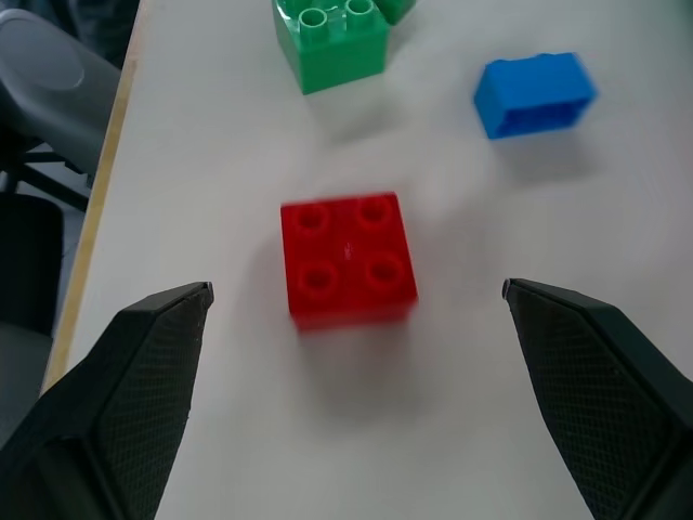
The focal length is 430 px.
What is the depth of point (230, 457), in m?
0.108
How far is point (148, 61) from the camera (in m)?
0.166
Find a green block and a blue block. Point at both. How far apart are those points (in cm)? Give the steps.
Green block: at (332, 40), depth ≈ 14.2 cm
Blue block: at (543, 92), depth ≈ 13.8 cm
Gap in the image plane ≈ 7.1 cm
Depth gap = 14.2 - 13.8 = 0.4 cm
Total distance = sqrt(gap in the image plane^2 + depth gap^2) = sqrt(7.1^2 + 0.4^2) = 7.1 cm
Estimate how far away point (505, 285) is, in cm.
10.4
